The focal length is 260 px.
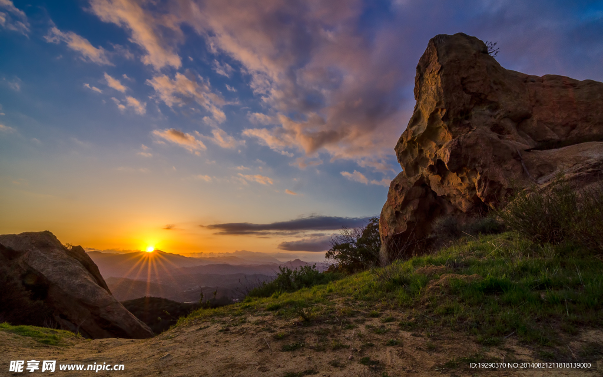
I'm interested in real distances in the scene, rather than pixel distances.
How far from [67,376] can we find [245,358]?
2.16m

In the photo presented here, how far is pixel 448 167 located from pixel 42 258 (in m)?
20.5

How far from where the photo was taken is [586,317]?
11.3 ft

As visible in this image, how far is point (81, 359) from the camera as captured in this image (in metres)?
4.11

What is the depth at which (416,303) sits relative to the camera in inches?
199

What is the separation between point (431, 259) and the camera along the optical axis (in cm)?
759

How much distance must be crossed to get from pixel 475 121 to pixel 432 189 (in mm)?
4859

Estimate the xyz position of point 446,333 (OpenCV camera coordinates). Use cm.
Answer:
(210, 210, 377)

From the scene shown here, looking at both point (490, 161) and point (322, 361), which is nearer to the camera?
point (322, 361)

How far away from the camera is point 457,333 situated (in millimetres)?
3707

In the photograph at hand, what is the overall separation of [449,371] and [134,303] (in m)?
16.2

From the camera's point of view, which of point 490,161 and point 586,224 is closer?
point 586,224

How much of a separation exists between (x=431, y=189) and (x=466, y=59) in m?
8.49

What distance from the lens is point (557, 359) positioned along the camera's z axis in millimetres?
2896

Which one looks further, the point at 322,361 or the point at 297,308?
the point at 297,308

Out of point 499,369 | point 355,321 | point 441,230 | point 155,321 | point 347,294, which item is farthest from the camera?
point 441,230

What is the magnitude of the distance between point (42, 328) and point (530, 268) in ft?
35.8

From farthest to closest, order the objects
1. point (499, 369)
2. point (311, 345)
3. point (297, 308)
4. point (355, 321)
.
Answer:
point (297, 308), point (355, 321), point (311, 345), point (499, 369)

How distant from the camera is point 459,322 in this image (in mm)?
3959

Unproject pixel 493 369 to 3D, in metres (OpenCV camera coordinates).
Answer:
(2.11, 1.99, 2.86)

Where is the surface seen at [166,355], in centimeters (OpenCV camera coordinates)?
(-210, 260, 405)

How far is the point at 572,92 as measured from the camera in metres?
15.3

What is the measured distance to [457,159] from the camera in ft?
46.5
